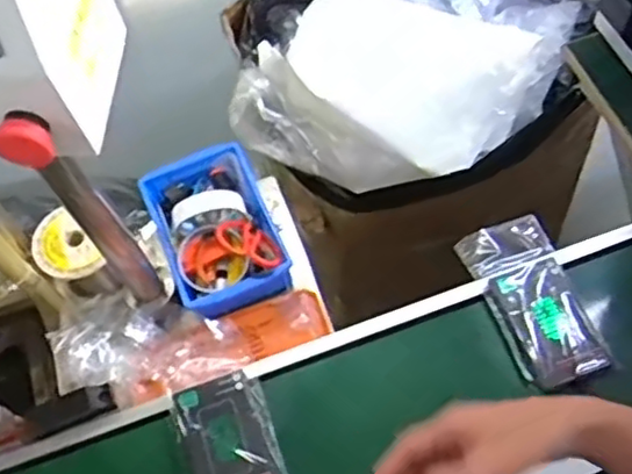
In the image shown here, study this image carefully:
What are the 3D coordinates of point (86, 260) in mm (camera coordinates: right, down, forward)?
(-260, 28, 857)

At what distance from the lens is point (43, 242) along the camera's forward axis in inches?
34.29

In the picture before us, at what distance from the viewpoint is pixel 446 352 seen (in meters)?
0.746

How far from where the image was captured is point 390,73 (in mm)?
1118

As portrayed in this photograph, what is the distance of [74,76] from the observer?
0.494 metres

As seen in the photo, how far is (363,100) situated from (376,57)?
0.226ft

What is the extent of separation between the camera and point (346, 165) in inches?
44.95

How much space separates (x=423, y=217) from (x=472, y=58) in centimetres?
24.9

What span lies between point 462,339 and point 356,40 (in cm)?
56.5

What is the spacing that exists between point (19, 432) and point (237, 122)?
0.578m

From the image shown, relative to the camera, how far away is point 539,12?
1.233m

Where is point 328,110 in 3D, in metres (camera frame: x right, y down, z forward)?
(0.019, -0.190, 1.133)

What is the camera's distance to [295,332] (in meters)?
0.864

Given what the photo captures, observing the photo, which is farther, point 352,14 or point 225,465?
point 352,14

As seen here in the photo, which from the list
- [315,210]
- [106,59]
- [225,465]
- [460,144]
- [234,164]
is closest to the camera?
[106,59]

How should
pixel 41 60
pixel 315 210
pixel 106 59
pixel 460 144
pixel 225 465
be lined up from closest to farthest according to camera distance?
pixel 41 60 → pixel 106 59 → pixel 225 465 → pixel 460 144 → pixel 315 210

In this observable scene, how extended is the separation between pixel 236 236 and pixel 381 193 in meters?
0.318

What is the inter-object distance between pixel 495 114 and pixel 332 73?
10.87 inches

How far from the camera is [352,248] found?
3.974 feet

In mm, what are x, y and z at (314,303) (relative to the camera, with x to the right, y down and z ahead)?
(-2, 78, 864)

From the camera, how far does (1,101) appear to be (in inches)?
19.68

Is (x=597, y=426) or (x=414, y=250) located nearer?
(x=597, y=426)

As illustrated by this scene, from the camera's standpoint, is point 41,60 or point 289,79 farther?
point 289,79
